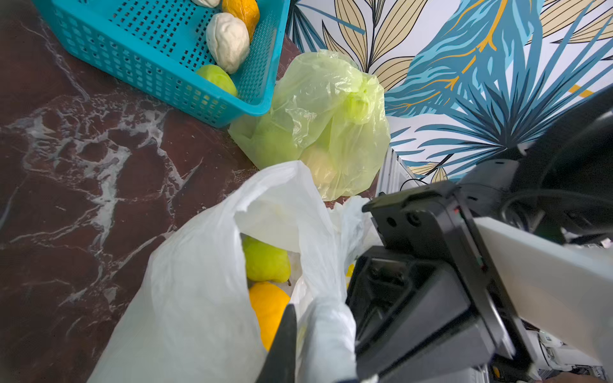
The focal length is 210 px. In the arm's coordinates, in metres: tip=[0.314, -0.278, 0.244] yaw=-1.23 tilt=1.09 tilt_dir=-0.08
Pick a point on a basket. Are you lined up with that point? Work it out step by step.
Basket: pixel (124, 36)
Spot straight below the gripper: (306, 312)
Offset right in the image ≈ -0.129 m
Offset up in the image ≈ 0.219 m
Image right, in the arm's axes = (cos(yaw), sin(yaw)) = (cos(-1.23), sin(-1.23)) = (0.334, -0.942)
Image up, in the arm's axes = (-sin(yaw), cos(yaw)) = (0.942, 0.334)
Move = offset right × image right + offset up × image up = -0.129 × (0.334, -0.942) + 0.219 × (0.942, 0.334) = (0.163, 0.195) m
Target = tip + move = (0.314, -0.278) + (0.163, 0.195) = (0.477, -0.083) m
Length of the move = √(0.163² + 0.195²) = 0.254 m
Lined up (within 0.02 m)? 0.254 ≥ 0.02, so no
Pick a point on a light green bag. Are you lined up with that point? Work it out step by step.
Light green bag: pixel (324, 125)
Spot straight below the gripper: (306, 312)
Offset right in the image ≈ 0.112 m
Offset up in the image ≈ 0.238 m
Image right, in the arm's axes = (cos(yaw), sin(yaw)) = (cos(-1.23), sin(-1.23)) = (0.334, -0.942)
Image up, in the arm's axes = (-sin(yaw), cos(yaw)) = (0.942, 0.334)
Move = offset right × image right + offset up × image up = 0.112 × (0.334, -0.942) + 0.238 × (0.942, 0.334) = (0.262, -0.026) m
Target = tip + move = (0.314, -0.278) + (0.262, -0.026) = (0.576, -0.304) m
Length of the move = √(0.262² + (-0.026)²) = 0.263 m
Lined up (within 0.02 m)? 0.263 ≥ 0.02, so no
